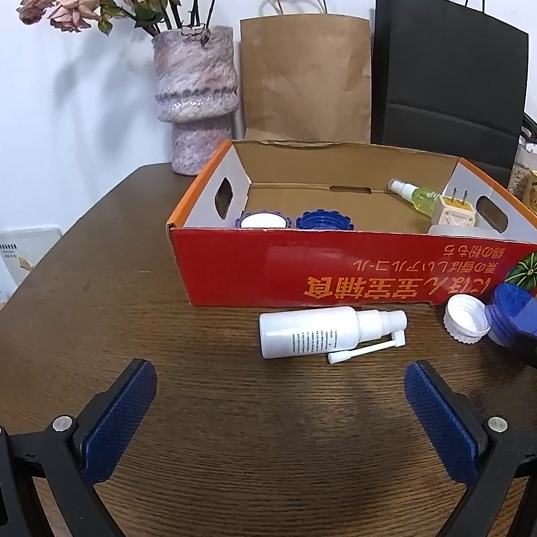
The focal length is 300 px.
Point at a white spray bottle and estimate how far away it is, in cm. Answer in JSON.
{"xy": [320, 330], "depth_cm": 16.9}
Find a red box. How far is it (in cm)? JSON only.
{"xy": [353, 268], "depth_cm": 18.7}
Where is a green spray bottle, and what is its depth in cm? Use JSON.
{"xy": [418, 194], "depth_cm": 32.8}
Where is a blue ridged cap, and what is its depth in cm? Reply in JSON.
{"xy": [325, 221], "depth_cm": 27.9}
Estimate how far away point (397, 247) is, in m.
0.174
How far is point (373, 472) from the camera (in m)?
0.123
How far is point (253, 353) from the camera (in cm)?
18.6
